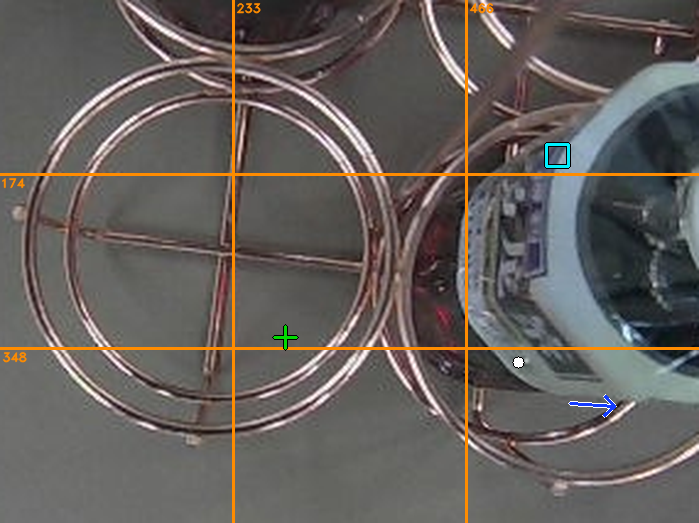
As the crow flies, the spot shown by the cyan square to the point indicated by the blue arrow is 177 mm.
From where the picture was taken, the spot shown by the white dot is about 252 mm away.
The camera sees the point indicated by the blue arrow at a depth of 367 mm.
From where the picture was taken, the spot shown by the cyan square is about 209 mm away.
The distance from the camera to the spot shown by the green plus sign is 376 mm.
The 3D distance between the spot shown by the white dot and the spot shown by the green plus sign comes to 137 mm.
